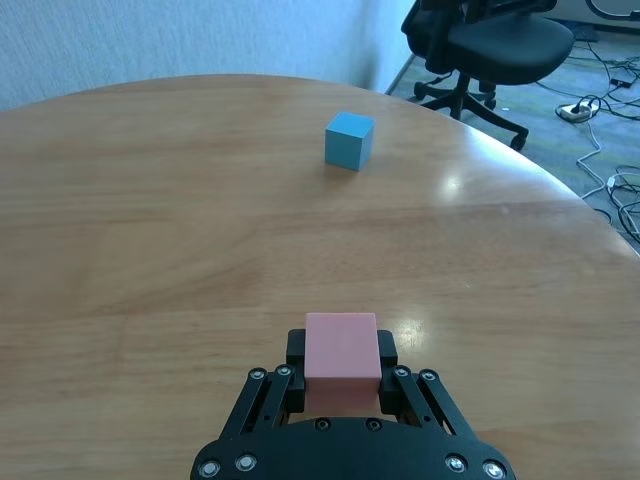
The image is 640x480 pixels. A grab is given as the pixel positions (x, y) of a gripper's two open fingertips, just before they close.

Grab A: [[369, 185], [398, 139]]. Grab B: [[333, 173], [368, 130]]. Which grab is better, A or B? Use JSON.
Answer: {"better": "B", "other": "misses"}

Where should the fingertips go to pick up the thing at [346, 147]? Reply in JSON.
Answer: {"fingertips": [[320, 141], [380, 158]]}

